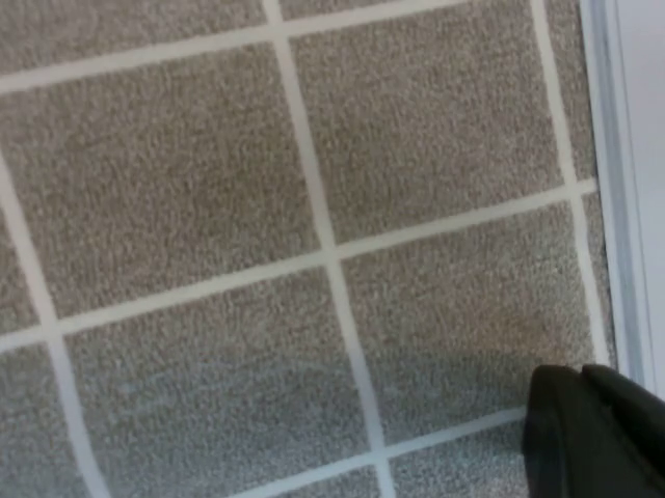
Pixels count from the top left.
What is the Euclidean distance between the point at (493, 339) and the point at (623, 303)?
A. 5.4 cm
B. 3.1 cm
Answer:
B
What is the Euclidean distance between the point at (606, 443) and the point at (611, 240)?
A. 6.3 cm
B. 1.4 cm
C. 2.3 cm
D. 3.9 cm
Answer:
A
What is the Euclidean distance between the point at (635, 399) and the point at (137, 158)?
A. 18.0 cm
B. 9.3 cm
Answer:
B
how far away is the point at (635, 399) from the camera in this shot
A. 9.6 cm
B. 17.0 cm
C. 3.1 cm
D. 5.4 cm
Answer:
A
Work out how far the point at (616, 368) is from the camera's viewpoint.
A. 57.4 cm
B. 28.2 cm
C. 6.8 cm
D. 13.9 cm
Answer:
D
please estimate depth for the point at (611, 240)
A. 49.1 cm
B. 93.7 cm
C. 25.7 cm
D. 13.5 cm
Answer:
D
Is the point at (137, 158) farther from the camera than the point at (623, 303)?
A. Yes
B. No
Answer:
B
